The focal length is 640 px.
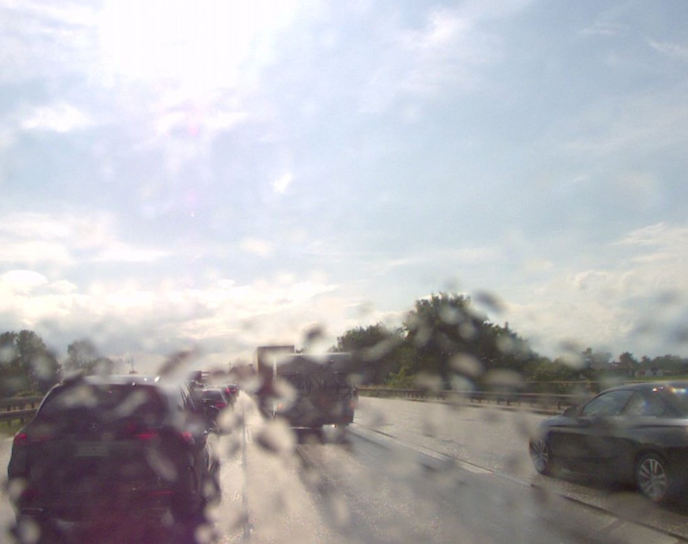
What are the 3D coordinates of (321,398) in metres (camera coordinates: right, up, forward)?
(-0.68, -3.40, 17.57)

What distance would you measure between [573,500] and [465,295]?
52237 mm

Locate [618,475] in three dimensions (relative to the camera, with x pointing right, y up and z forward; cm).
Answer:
(344, -267, 912)

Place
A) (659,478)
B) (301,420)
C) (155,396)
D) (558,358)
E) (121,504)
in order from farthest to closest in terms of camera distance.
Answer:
(558,358)
(301,420)
(659,478)
(155,396)
(121,504)

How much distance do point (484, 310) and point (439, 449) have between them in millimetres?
46548

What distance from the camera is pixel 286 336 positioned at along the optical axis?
43971mm

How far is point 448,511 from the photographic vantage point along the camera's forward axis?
7522mm

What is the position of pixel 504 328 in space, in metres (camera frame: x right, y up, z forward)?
(13.00, -5.19, 59.86)

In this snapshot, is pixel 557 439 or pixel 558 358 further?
pixel 558 358

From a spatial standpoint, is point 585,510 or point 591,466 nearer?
point 585,510

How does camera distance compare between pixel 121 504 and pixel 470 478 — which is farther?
pixel 470 478

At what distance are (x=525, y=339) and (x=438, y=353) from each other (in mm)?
6862

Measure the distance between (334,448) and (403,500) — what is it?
251 inches

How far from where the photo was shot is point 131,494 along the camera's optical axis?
4963 millimetres

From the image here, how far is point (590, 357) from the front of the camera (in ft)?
172

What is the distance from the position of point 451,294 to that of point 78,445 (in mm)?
58030

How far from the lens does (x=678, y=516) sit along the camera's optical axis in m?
7.55

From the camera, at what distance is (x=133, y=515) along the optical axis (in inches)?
192

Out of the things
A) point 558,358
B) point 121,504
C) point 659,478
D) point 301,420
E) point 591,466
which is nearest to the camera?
point 121,504

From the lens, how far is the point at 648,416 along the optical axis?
847 cm

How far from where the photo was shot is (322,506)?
24.8 feet

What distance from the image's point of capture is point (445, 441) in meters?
16.4

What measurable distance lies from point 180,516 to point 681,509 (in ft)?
18.9
